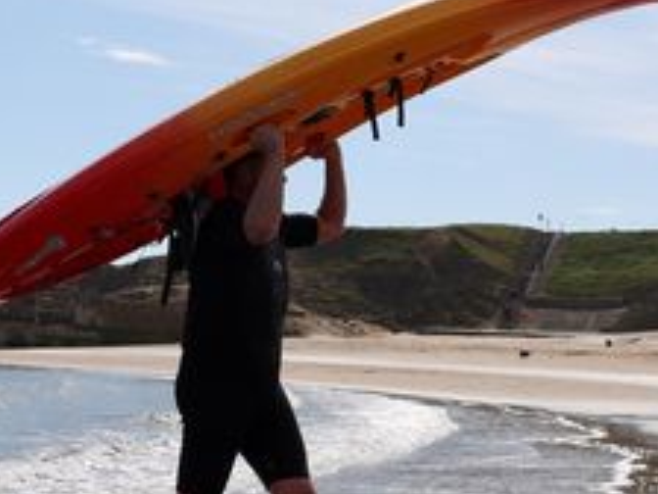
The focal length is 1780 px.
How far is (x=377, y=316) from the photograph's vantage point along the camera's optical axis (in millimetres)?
78001

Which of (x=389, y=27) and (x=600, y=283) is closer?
(x=389, y=27)

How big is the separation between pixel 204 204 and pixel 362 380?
25548 millimetres

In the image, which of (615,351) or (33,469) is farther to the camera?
(615,351)

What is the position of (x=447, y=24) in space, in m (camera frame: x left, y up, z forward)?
(-0.44, 0.82, 6.61)

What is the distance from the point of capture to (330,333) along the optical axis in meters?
61.4

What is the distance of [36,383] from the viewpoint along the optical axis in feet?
92.3

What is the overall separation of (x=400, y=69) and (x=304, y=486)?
175cm

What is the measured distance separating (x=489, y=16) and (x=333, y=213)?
1064 mm

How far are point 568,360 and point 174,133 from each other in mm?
35356

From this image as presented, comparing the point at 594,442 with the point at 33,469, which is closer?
the point at 33,469

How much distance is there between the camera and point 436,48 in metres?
6.62

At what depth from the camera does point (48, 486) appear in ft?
37.7

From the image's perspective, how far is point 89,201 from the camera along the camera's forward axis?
6.43m

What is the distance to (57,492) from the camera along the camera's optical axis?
1116 cm

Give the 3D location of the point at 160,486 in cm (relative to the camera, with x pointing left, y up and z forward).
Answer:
(112, -159, 1179)

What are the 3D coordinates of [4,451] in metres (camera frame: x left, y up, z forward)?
(2.64, -1.66, 14.37)

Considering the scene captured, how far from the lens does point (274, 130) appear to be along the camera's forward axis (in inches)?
224

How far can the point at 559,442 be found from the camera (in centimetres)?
1642

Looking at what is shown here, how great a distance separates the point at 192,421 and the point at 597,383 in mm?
24384

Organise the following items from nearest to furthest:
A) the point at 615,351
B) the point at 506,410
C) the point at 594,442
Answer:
the point at 594,442, the point at 506,410, the point at 615,351

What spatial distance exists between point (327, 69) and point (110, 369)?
29718 mm

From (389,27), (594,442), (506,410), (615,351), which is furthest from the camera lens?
(615,351)
